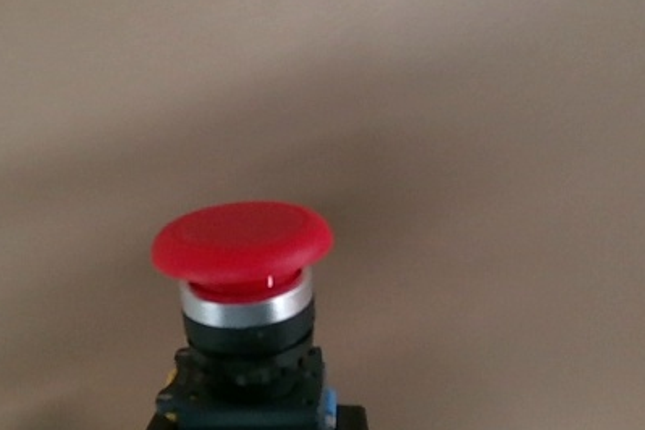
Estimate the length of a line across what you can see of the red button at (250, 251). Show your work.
Actual size ≈ 3.7 cm
Endpoints: (152, 251), (327, 251)
Apparent size = 327 − 152 = 175 px
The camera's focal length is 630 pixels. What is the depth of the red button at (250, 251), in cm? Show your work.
Distance from the camera = focal length × actual size / apparent size = 630 × 3.7 / 175 = 13.3 cm
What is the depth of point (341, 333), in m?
0.425
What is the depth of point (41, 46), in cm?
37.7
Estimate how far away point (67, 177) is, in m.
0.400
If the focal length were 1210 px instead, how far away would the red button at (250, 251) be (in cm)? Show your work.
Distance from the camera = focal length × actual size / apparent size = 1210 × 3.7 / 175 = 25.6 cm
